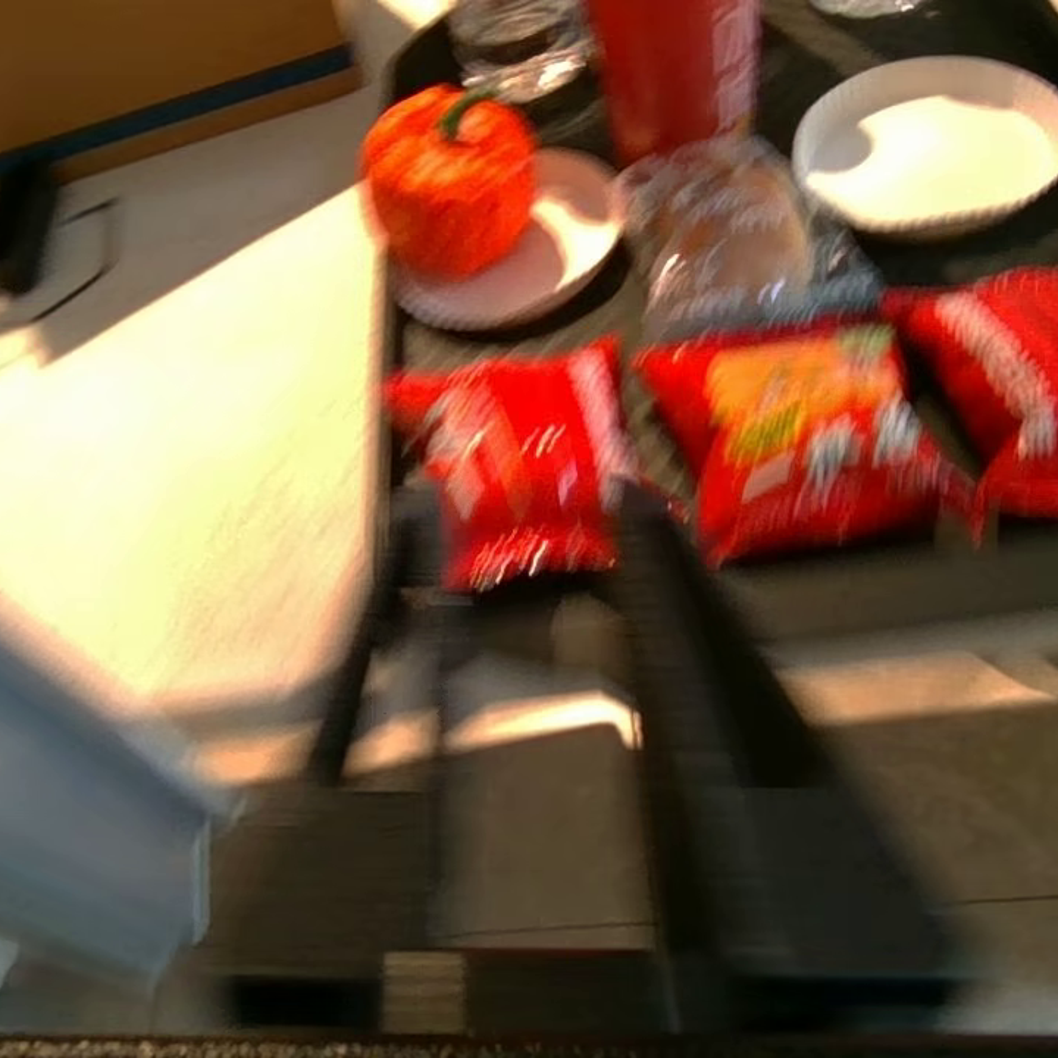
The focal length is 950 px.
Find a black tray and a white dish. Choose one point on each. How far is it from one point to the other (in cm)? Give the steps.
Black tray: pixel (889, 585), depth ≈ 29.1 cm
White dish: pixel (542, 274), depth ≈ 41.9 cm
Offset in the image plane ≈ 16.1 cm
Depth offset = 41.9 − 29.1 = 12.8 cm
Total distance = √(offset in the image plane² + depth offset²) = √(16.1² + 12.8²) = 20.6 cm
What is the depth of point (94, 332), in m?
0.506
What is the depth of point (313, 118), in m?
0.573
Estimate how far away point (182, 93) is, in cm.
55.6
